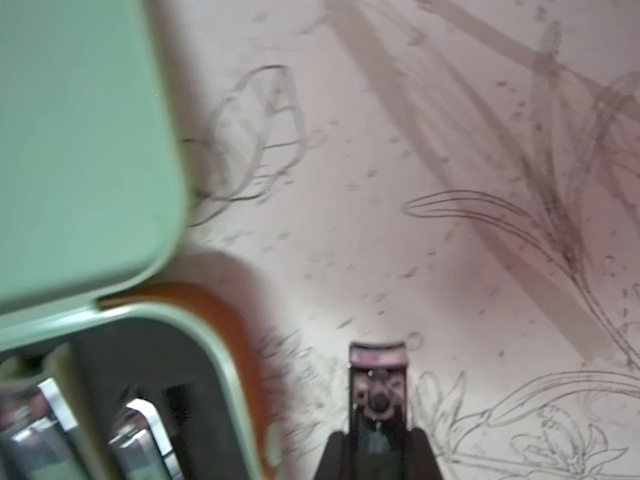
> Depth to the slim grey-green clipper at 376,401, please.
It's 89 millimeters away.
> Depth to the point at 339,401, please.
It's 149 millimeters away.
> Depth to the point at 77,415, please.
It's 141 millimeters away.
